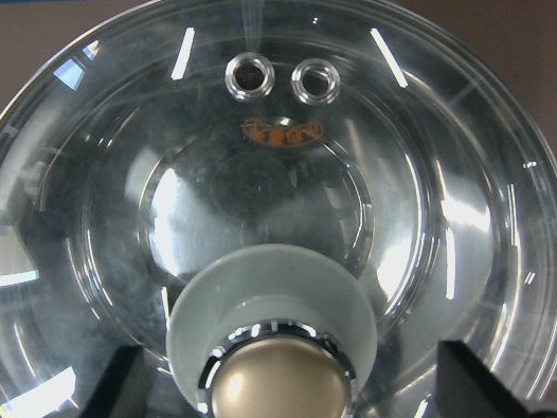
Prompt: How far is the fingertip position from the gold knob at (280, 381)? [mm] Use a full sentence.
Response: Right now, the gold knob at (280, 381) is 31 mm from the gripper tips.

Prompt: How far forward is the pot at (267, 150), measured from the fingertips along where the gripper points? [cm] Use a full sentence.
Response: Projected onto the approach axis, the distance from the fingertips to the pot at (267, 150) comes to 8.7 cm.

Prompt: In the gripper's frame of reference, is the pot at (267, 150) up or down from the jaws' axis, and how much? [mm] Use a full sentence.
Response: The up/down offset of the pot at (267, 150) from the tool axis, in the gripper frame, is 62 mm up.

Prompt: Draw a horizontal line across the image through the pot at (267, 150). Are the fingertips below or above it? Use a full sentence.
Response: In the image, the fingertips are below the pot at (267, 150).

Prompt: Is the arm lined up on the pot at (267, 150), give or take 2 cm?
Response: Nope

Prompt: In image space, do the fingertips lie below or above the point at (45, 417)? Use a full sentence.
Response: The fingertips appear above the point at (45, 417) in the camera image.

